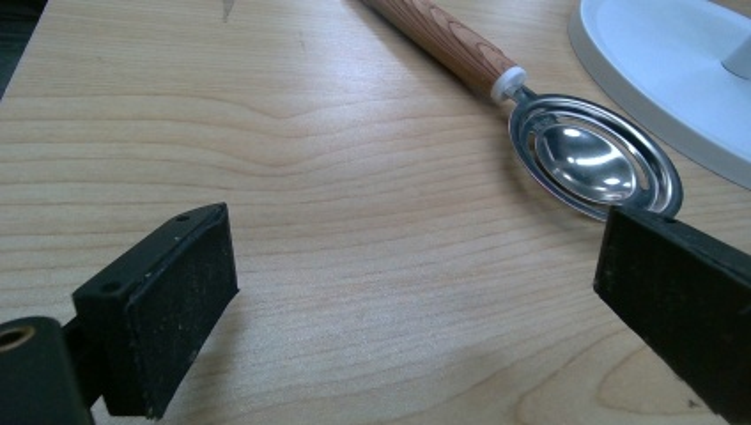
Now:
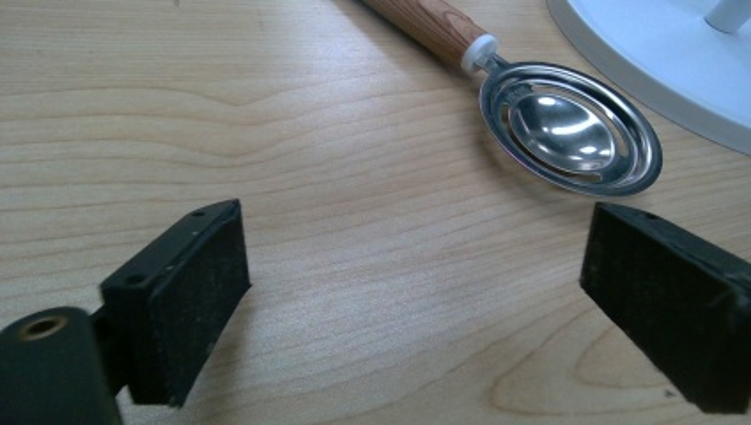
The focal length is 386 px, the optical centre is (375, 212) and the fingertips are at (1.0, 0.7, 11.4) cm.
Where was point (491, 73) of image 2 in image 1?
[519, 103]
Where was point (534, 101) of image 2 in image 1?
[559, 132]
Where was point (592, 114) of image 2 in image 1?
[615, 147]
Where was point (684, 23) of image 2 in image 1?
[702, 67]
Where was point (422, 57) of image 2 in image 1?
[452, 84]
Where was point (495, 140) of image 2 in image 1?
[522, 166]
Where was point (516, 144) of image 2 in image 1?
[542, 171]
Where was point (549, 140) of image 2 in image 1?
[574, 170]
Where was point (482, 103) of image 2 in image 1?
[511, 130]
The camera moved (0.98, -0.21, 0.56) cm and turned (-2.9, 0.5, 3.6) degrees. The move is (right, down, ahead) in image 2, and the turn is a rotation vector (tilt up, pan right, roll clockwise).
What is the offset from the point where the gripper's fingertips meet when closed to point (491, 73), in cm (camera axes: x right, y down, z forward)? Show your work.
Same point in image 1: (519, 103)
Lens distortion: small
Corrected for the turn = (519, 103) rotated by (2.9, -0.5, -3.6) degrees = (510, 73)
Parallax in x = 510 - 491 = 19 px
Pixels from centre = 510 - 375 = 135 px
Depth = (focal length · move right - pixels from centre · move ahead) / parallax = (386 · 0.98 - 135 · 0.56) / 19 = (378.28 - 75.6) / 19 = 302.68 / 19 = 15.9 cm
Right of the camera = (x - centre x) · depth / focal length = (491 - 375) · 15.9 / 386 = 4.8 cm
Down from the camera = (y - centre y) · depth / focal length = (73 - 212) · 15.9 / 386 = -5.7 cm
Offset = (right, down, depth) - fingertips = (4.8, -5.7, 15.9) - (1.0, 0.7, 11.4) = (3.8, -6.4, 4.5) cm
Would closing now pinch that exact spot? no
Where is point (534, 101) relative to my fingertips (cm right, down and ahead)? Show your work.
Same point in image 1: (559, 132)
Lens distortion: small
Corrected for the turn = (559, 132) rotated by (2.9, -0.5, -3.6) degrees = (551, 100)
Parallax in x = 551 - 534 = 17 px
Pixels from centre = 551 - 375 = 176 px
Depth = (focal length · move right - pixels from centre · move ahead) / parallax = (386 · 0.98 - 176 · 0.56) / 17 = (378.28 - 98.56) / 17 = 279.72 / 17 = 16.5 cm
Right of the camera = (x - centre x) · depth / focal length = (534 - 375) · 16.5 / 386 = 6.8 cm
Down from the camera = (y - centre y) · depth / focal length = (101 - 212) · 16.5 / 386 = -4.7 cm
Offset = (right, down, depth) - fingertips = (6.8, -4.7, 16.5) - (1.0, 0.7, 11.4) = (5.8, -5.4, 5.1) cm
Would closing now pinch that exact spot? no
